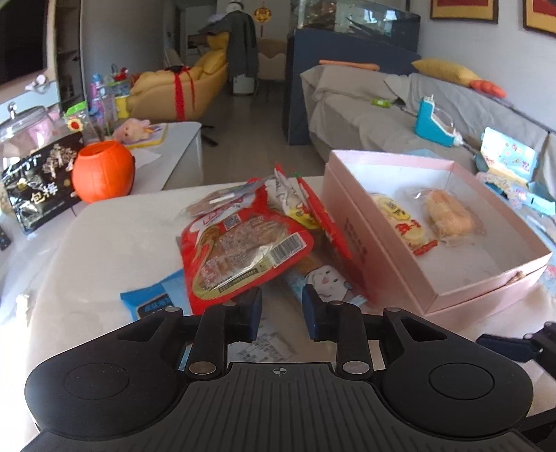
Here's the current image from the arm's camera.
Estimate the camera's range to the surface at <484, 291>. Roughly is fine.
about 5 inches

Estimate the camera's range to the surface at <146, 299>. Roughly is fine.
about 7 inches

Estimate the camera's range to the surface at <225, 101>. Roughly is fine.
about 127 inches

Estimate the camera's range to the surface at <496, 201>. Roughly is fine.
about 9 inches

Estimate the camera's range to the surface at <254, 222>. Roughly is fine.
about 8 inches

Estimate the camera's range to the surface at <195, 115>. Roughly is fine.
about 63 inches

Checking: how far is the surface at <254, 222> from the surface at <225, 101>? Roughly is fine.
about 141 inches

